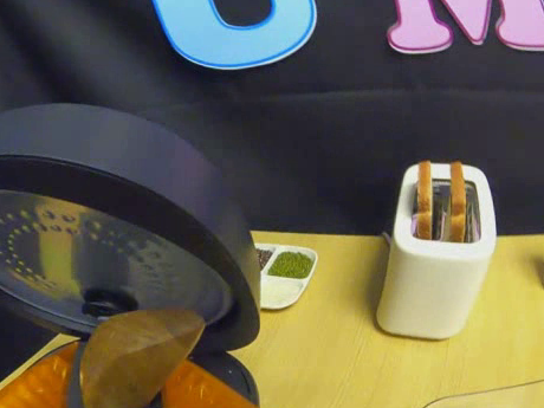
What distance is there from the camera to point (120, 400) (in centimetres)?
8.8

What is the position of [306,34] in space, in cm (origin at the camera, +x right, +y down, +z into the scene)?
(8.0, -30.1, 57.3)

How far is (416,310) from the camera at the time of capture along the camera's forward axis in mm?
429

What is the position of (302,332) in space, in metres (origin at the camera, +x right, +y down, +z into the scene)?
(0.054, 0.194, 0.498)

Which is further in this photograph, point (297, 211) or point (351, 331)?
point (297, 211)

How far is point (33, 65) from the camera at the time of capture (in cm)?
61.4

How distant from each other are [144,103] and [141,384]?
0.66 m

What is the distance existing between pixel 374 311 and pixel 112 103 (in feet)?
1.99

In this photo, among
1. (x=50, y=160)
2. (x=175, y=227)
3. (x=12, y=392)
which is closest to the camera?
(x=12, y=392)

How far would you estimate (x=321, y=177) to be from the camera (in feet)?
2.32

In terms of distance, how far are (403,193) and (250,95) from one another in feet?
1.07

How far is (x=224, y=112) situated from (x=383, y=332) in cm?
48.6

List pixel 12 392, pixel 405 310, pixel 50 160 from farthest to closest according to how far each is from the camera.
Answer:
pixel 405 310
pixel 50 160
pixel 12 392

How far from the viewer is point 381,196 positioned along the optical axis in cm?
71.3

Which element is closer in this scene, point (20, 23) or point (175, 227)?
point (175, 227)

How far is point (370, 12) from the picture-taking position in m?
0.54

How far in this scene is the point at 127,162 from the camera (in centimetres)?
12.5

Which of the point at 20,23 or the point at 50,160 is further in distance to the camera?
the point at 20,23

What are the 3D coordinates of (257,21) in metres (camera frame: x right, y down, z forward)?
(0.000, -0.333, 0.572)

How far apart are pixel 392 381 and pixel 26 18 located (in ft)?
3.00

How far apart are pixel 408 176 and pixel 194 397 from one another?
0.50 m

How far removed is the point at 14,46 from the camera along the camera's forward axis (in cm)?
59.1

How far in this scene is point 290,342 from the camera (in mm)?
483
